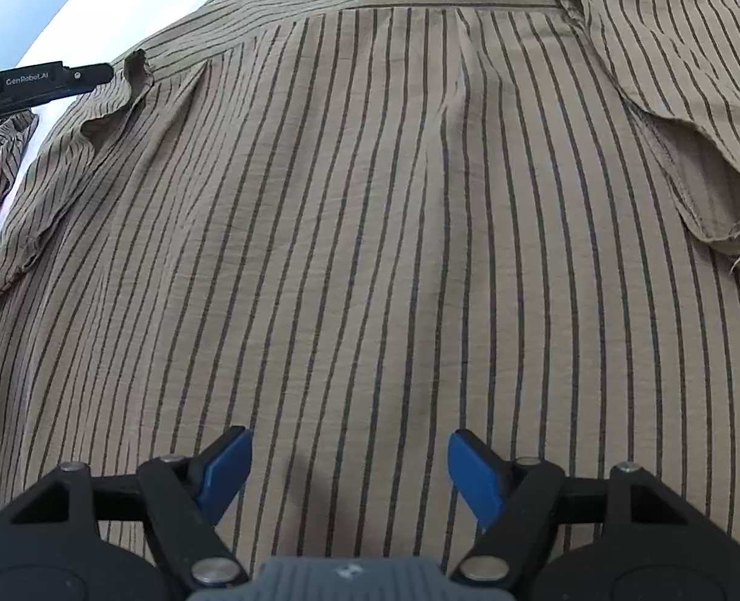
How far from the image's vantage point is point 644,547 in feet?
0.172

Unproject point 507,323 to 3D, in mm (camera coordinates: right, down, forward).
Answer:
(55, 9, 177)

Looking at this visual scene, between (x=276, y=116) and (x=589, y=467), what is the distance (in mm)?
253

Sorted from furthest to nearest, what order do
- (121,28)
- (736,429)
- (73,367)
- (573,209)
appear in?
1. (121,28)
2. (73,367)
3. (573,209)
4. (736,429)

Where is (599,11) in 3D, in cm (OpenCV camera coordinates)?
(14.1, -17.9, 21.1)

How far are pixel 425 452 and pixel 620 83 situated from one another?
0.206 meters

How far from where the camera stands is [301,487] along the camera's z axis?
0.575 ft

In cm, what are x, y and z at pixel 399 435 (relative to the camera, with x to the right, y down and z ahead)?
(1.2, 5.3, 17.2)

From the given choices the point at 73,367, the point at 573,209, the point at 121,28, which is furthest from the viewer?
the point at 121,28

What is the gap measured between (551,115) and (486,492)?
0.621ft

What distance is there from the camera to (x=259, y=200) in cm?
24.1

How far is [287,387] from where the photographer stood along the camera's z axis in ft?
0.642

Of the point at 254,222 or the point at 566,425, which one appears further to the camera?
the point at 254,222

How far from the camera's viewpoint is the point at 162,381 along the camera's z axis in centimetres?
20.9

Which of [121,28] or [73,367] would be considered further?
[121,28]

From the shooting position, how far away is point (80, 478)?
0.235ft

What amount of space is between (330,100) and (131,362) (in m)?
0.193

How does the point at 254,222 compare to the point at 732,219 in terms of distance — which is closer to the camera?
the point at 732,219

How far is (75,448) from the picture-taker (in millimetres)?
227

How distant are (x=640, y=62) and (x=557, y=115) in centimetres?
6.5

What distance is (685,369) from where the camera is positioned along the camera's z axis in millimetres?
146

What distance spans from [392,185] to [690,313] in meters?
0.149

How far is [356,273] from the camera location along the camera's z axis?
0.678 feet
